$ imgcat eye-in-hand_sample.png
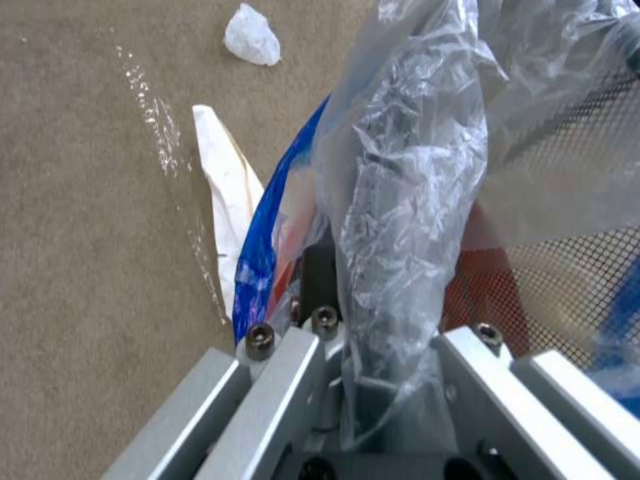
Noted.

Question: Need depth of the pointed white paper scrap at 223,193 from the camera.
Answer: 43.0 centimeters

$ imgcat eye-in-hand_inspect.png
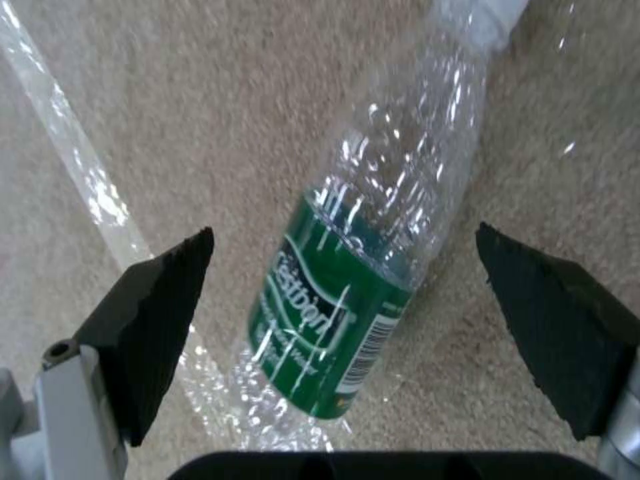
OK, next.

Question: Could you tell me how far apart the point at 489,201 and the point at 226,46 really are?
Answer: 16.9 centimeters

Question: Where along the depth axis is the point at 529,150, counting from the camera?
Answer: 13.9 centimeters

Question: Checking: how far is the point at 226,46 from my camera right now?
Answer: 20.7 centimeters

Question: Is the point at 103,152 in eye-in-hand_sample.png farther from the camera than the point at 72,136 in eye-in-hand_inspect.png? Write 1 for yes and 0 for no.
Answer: 1

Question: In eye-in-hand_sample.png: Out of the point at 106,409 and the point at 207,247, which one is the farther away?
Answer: the point at 207,247

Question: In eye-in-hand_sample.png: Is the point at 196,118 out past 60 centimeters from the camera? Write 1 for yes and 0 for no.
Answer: 0

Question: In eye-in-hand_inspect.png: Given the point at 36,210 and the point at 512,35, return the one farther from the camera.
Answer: the point at 36,210

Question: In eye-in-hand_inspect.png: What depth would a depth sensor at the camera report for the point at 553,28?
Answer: 13.1 centimeters

